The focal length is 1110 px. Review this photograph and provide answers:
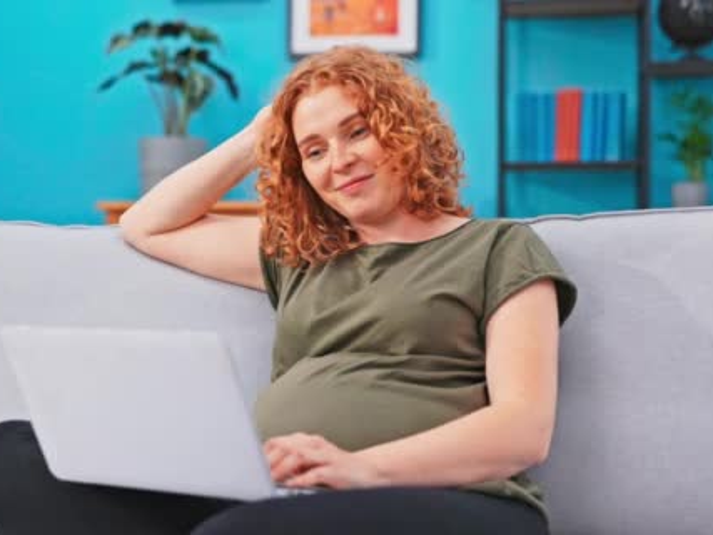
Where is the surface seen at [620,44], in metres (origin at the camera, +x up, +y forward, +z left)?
(0.75, 3.79, -0.89)

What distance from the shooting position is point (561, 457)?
4.68ft

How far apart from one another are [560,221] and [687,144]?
2.26m

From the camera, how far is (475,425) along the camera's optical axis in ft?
3.87

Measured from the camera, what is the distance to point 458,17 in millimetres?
3839

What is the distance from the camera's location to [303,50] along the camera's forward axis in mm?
3865

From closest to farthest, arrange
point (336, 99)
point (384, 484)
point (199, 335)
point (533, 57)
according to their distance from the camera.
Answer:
1. point (199, 335)
2. point (384, 484)
3. point (336, 99)
4. point (533, 57)

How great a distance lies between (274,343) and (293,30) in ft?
8.37

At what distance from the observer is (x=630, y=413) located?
4.68ft

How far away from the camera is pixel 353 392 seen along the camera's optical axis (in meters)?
1.31

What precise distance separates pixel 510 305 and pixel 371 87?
328 millimetres

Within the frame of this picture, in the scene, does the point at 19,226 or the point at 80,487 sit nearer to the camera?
the point at 80,487

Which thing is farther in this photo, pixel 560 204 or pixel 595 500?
pixel 560 204

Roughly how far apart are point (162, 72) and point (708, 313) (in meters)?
2.54

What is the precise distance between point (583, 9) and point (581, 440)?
99.4 inches

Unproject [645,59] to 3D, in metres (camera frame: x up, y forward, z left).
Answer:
(0.66, 3.58, -0.92)

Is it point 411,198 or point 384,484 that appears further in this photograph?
point 411,198

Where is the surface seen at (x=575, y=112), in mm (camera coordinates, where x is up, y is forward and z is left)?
(497, 3613, -703)

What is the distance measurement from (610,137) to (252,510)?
111 inches

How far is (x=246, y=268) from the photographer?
5.06 feet

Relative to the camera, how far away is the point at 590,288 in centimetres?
148

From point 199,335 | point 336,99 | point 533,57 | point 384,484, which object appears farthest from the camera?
point 533,57

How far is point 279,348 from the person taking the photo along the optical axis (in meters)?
1.45
